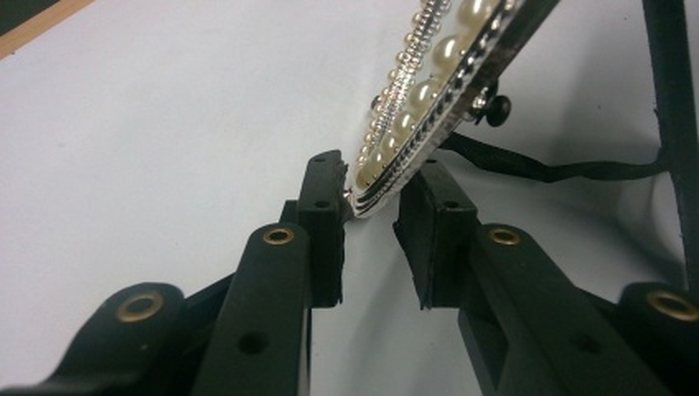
### What is the distance between the camera and the spot at pixel (655,165)? [inches]
Around 5.6 in.

### How far does the spot at pixel (416,256) lie from the point of view of this shot? [inches]
Around 3.6 in.

### camera to the spot at pixel (244,68) distance pls
[inches]
Around 8.5 in.

### Checking: how far is the spot at pixel (602,198) from my camera right now? [inches]
Around 5.4 in.

### Of the spot at pixel (43,188) and the spot at pixel (106,111), which is a longer way from the camera?
The spot at pixel (106,111).

### What is the depth value of the spot at pixel (330,324)? [inches]
Around 4.9 in.

### How far apart, point to point, are the spot at pixel (655,165) and the spot at pixel (244,68)? [inches]
Around 8.3 in.

